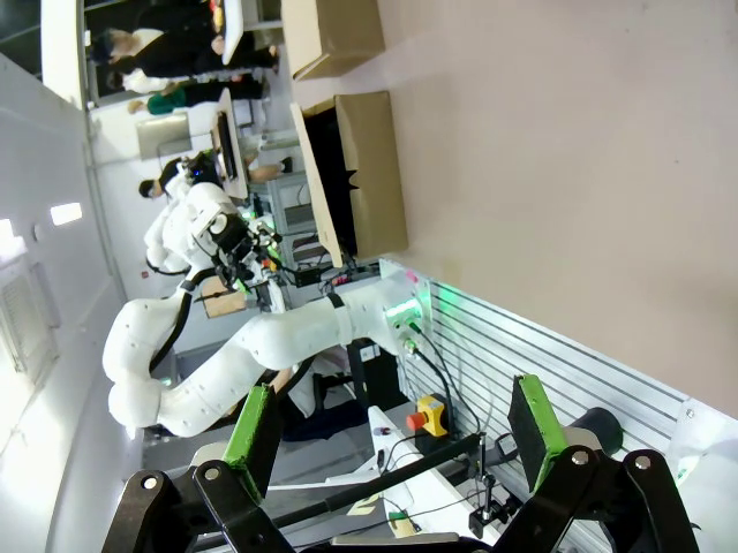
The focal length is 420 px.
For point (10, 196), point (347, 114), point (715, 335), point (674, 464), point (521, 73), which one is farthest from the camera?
point (10, 196)

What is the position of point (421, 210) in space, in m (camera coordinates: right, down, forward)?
(0.073, -0.107, 0.578)

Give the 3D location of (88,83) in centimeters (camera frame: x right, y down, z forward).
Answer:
(-424.8, -306.9, 479.6)

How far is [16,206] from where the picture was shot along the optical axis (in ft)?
8.21

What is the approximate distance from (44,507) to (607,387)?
9.475 ft

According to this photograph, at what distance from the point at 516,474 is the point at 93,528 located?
10.203 feet

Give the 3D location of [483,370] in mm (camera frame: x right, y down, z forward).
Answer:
(225, 165, 795)

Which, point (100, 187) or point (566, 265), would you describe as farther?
point (100, 187)

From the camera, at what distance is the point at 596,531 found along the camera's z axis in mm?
554

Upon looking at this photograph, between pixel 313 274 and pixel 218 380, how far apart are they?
1.92 meters

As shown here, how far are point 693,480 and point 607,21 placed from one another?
1.474 ft

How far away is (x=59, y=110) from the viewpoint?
3.77 m

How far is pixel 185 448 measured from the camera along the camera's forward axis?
395.0 centimetres

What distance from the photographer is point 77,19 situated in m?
4.23

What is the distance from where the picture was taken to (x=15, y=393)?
192.3cm

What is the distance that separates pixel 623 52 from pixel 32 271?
3.75m

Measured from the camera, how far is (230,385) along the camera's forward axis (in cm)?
82.3

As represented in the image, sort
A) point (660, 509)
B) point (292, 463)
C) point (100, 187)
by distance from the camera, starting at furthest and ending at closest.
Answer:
point (100, 187) > point (292, 463) > point (660, 509)

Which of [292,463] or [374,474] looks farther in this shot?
[292,463]

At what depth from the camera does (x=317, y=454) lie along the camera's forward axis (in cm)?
359.9

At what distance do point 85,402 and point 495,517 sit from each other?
3.65m

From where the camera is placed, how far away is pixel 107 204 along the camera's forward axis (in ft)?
17.29

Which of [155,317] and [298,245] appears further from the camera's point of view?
[298,245]
